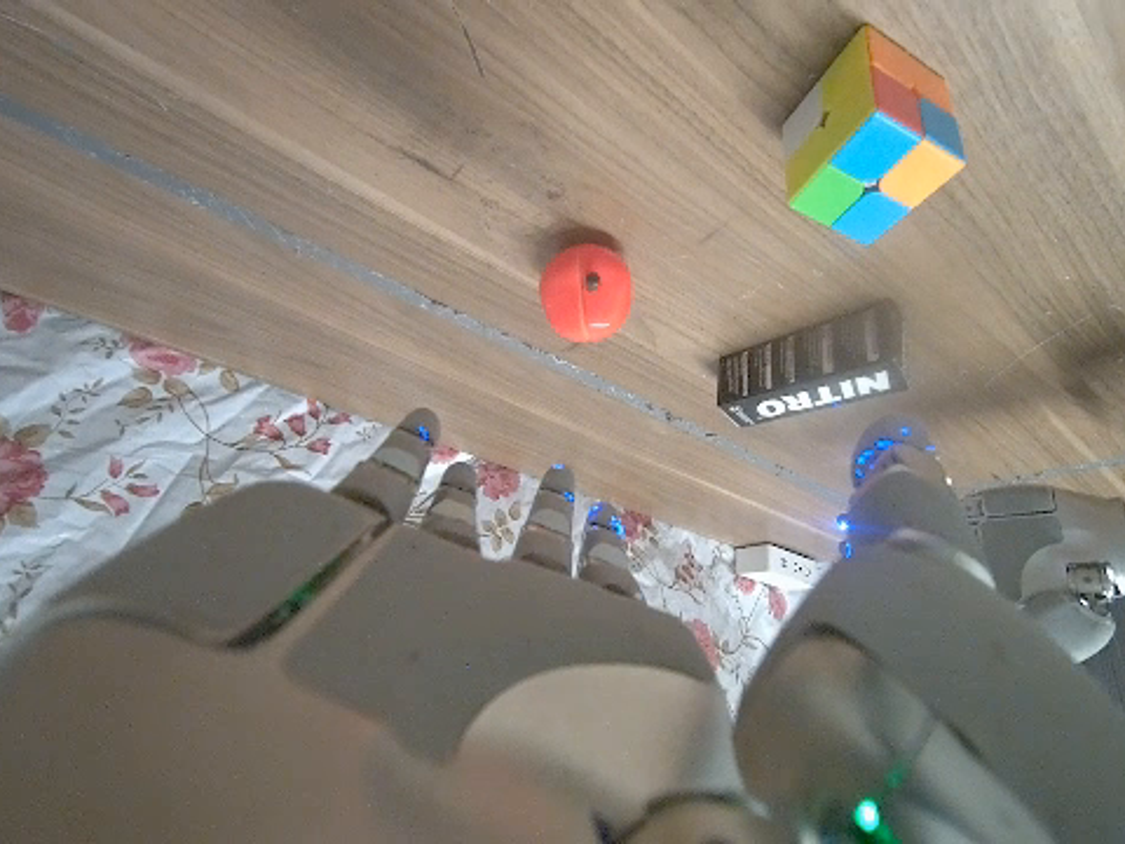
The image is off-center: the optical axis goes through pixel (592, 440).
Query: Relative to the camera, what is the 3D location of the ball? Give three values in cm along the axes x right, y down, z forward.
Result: -0.5, -8.5, 31.4
